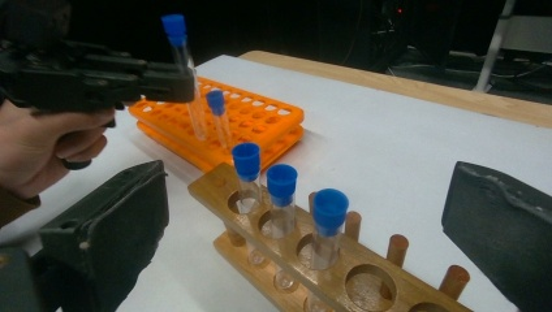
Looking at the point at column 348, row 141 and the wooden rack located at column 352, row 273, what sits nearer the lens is the wooden rack located at column 352, row 273.
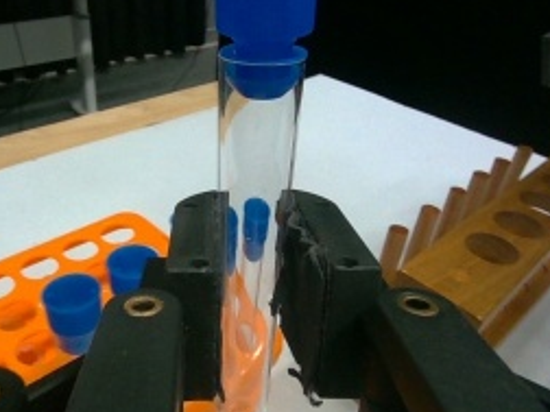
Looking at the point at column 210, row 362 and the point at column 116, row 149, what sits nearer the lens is the point at column 210, row 362.
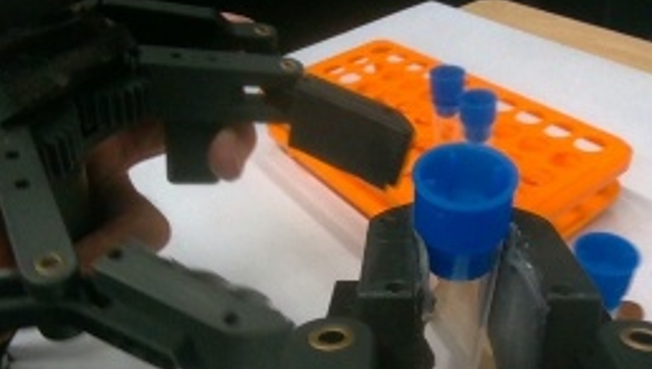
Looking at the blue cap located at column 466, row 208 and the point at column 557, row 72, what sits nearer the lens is the blue cap located at column 466, row 208.
